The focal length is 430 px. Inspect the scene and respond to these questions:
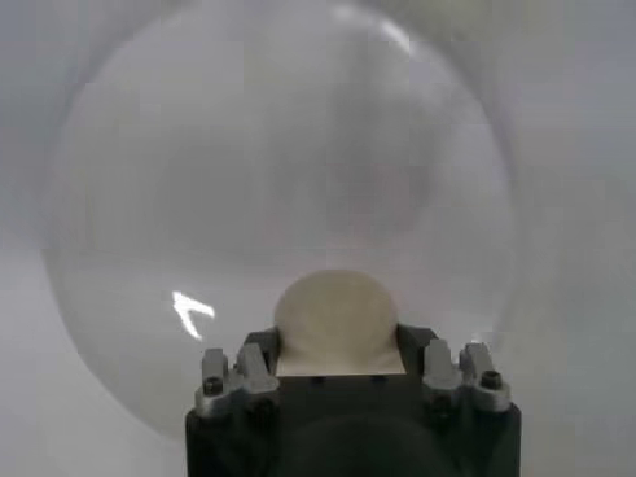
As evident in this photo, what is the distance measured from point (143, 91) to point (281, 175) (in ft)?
0.35

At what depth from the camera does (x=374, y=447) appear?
0.415ft

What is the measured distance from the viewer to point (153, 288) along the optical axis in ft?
0.99

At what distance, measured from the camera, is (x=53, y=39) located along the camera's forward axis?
11.76 inches

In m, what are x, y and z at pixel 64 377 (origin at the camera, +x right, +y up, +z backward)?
(-0.180, -0.099, -0.303)

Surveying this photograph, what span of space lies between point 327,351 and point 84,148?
20.7 centimetres

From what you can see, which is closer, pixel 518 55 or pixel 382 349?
pixel 382 349

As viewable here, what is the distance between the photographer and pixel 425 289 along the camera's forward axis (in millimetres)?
311

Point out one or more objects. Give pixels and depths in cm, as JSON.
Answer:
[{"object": "plate", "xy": [172, 195], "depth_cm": 30.0}, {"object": "bun", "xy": [336, 322], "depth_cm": 21.7}]

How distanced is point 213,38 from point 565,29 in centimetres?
26.0

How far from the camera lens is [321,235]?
0.31 meters

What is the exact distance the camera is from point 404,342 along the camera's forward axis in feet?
0.68

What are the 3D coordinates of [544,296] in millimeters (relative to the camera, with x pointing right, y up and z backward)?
(173, -44, -319)

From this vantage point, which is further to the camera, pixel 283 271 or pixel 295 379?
pixel 283 271

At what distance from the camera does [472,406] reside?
0.490ft

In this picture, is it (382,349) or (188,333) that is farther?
(188,333)

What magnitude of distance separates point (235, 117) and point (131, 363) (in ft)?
0.61

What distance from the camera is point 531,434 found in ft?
1.05
